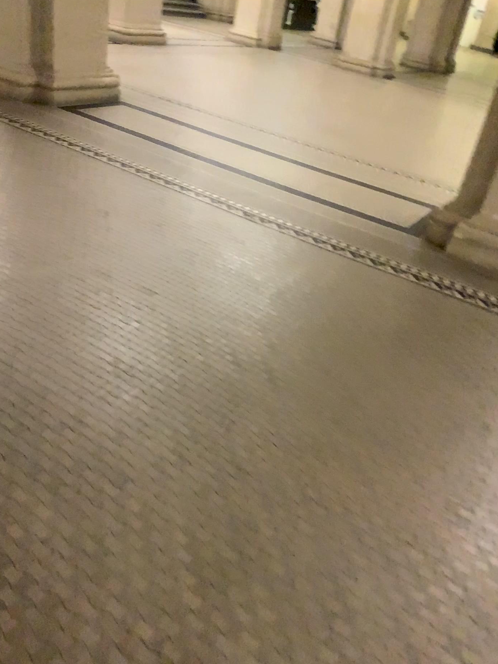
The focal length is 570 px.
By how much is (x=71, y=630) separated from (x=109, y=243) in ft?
6.31

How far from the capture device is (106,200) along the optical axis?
3.25 meters

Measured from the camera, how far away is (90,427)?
1.71m

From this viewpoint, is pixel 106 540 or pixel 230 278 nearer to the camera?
pixel 106 540

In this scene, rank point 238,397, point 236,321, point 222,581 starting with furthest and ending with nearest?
point 236,321 → point 238,397 → point 222,581

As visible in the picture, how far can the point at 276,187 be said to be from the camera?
13.1 ft

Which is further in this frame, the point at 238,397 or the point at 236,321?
the point at 236,321

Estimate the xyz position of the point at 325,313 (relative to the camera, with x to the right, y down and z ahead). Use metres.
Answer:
(0.34, -0.08, 2.56)

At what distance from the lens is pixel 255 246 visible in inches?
121

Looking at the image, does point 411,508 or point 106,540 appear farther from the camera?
point 411,508

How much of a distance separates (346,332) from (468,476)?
825 mm

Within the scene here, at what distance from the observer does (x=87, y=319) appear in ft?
7.19

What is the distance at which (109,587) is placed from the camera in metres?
1.29

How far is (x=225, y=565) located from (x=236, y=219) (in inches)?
90.9

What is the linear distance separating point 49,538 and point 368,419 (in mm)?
1083

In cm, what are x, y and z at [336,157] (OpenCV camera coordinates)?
(75, -151, 493)

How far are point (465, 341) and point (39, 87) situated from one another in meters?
4.21

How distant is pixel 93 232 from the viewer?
2.86m

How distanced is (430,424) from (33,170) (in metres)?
2.79

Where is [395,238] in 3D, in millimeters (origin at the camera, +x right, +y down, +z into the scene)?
(904, -578, 3533)

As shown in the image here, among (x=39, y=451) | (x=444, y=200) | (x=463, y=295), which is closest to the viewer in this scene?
(x=39, y=451)

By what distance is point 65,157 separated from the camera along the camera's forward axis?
380 centimetres

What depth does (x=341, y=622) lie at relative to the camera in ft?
4.30
